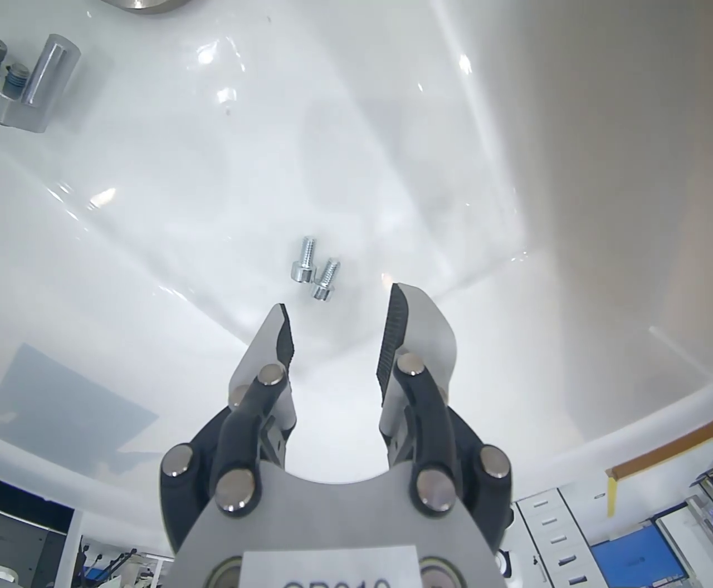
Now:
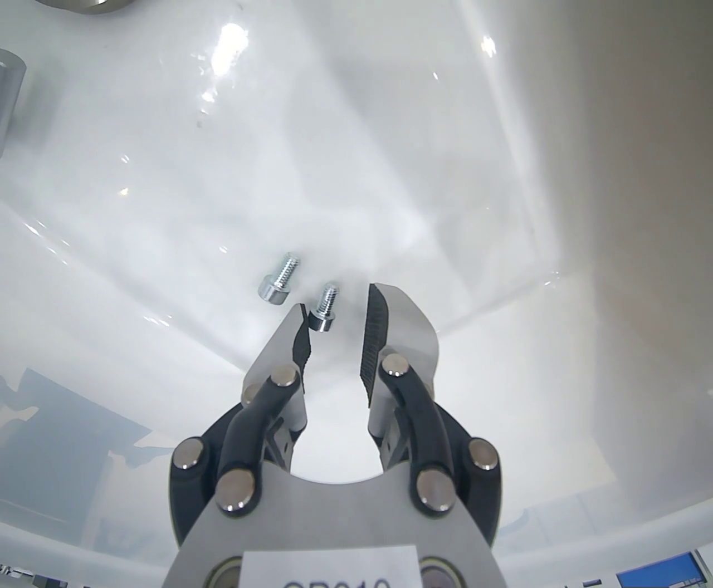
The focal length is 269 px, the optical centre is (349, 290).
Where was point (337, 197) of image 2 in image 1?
[340, 181]
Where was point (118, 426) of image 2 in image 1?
[120, 409]
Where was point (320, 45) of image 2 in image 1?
[330, 55]
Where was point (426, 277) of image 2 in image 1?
[414, 253]
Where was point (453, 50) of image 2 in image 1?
[436, 62]
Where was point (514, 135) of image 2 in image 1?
[485, 131]
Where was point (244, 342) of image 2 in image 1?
[251, 316]
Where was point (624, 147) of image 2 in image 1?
[573, 141]
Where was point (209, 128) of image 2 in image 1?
[235, 119]
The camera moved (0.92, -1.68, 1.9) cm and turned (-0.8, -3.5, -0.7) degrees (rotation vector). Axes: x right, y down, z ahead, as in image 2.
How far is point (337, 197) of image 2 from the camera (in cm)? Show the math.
Match in image 1: (340, 181)
Lens distortion: small
Without the rotation = (340, 181) rotated by (0.8, 3.5, 0.7) degrees = (358, 177)
Disparity in x = 358 − 337 = 21 px
Pixels from centre = 358 − 349 = 9 px
Depth = (focal length × move right − pixels from centre × move ahead) ÷ disparity = (269 × 0.92 − 9 × 1.9) ÷ 21 = (247.48 − 17.1) ÷ 21 = 230.38 ÷ 21 = 11.0 cm
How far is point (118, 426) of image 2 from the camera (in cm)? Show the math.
Match in image 1: (120, 409)
Lens distortion: too large to triangulate
Depth ≈ 21.0 cm
